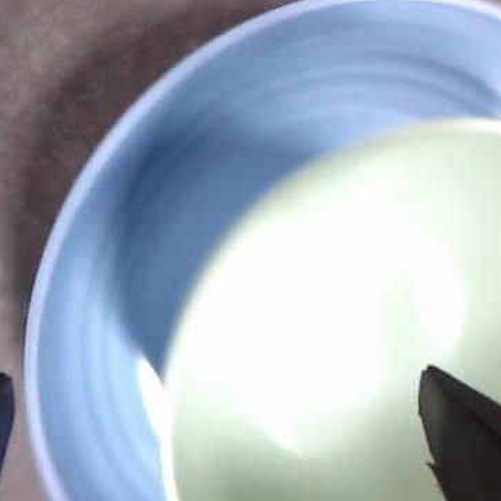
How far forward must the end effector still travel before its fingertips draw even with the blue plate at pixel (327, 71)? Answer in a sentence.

The approach-axis offset between the TCP and the blue plate is 3.0 inches.

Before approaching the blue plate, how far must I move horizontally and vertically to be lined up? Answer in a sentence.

To face the blue plate head-on, the hand should translate 1.1 inches to the right and 2.1 inches up.

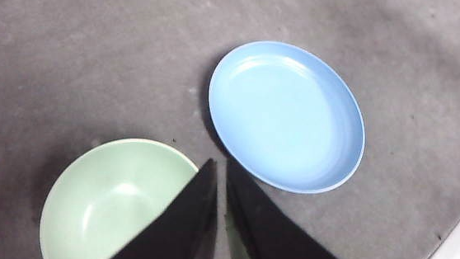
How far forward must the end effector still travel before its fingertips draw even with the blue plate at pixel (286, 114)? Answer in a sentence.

The approach-axis offset between the TCP and the blue plate is 12.3 inches.

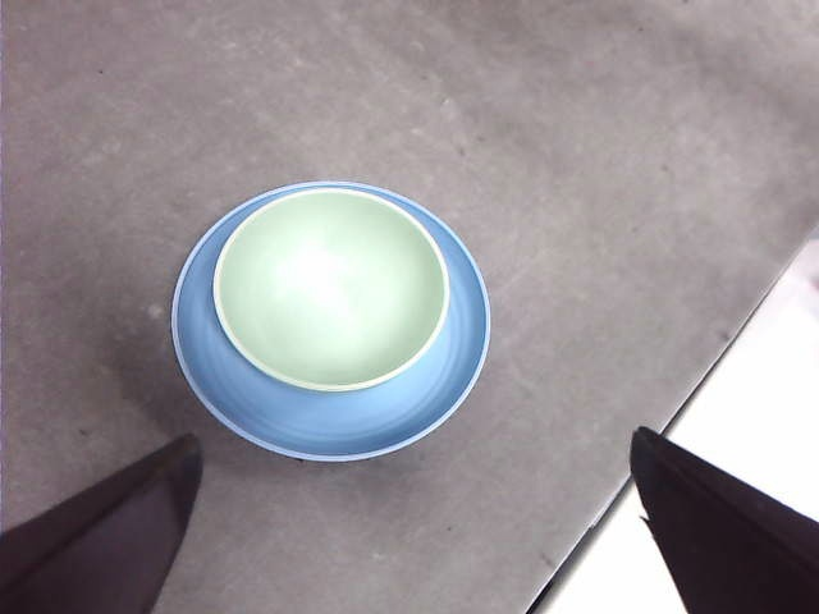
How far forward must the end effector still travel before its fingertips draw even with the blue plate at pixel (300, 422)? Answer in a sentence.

The approach-axis offset between the TCP and the blue plate is 7.8 inches.

